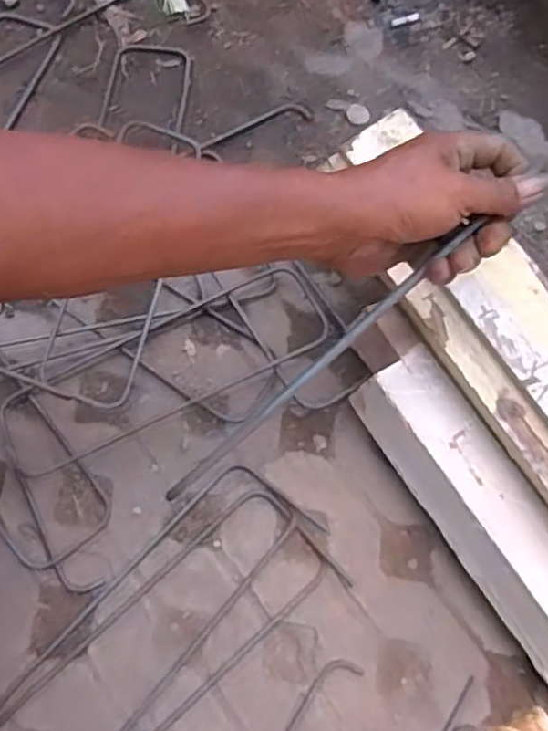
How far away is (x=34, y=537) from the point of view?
68.5 centimetres

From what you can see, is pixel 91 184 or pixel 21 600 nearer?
pixel 91 184

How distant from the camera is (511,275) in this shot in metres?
0.658

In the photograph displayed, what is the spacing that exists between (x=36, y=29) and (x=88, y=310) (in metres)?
0.406

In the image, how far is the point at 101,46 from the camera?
0.871 metres

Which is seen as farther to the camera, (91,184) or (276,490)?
(276,490)

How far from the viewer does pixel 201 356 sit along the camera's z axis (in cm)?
76.3

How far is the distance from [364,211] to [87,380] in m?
0.431

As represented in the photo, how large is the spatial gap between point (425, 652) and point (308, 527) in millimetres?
154

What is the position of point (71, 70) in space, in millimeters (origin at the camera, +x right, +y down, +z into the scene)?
(-264, -384, 852)

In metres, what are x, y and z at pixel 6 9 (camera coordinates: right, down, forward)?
(-0.358, -0.476, 0.863)

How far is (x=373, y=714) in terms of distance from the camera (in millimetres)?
681

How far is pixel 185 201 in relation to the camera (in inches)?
14.33

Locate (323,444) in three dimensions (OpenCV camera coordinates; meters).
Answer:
(0.047, 0.078, 0.755)

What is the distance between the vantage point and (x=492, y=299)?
66.1cm

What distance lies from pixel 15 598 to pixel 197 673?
18.3 centimetres

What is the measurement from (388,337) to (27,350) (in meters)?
0.373

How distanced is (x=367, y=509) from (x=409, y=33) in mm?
622

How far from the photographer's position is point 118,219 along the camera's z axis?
13.74 inches

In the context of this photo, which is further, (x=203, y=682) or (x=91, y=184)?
(x=203, y=682)

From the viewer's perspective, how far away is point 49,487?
0.697 meters
